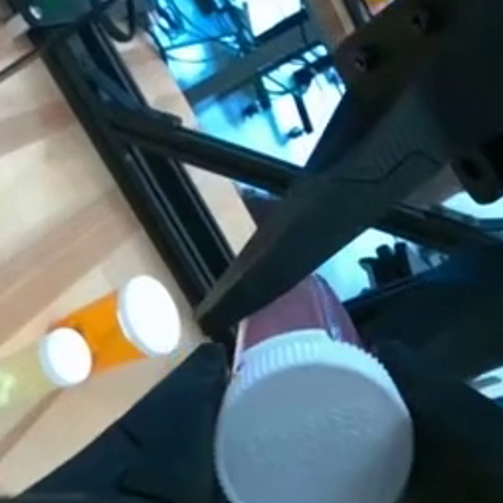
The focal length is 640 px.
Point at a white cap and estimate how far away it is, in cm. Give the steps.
Pixel: (151, 323)
Opposite edges: (130, 280), (167, 354)
Size in the image = √((167 - 130)² + (354 - 280)²) = 83 px
True size ≈ 4.5 cm
Depth = focal length · true size / size in the image = 640 · 4.5 / 83 = 34.7 cm
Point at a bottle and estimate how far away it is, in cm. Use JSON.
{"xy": [50, 365], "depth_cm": 28.4}
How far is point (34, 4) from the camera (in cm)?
44.0
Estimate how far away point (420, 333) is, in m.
0.13
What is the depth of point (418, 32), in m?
0.12
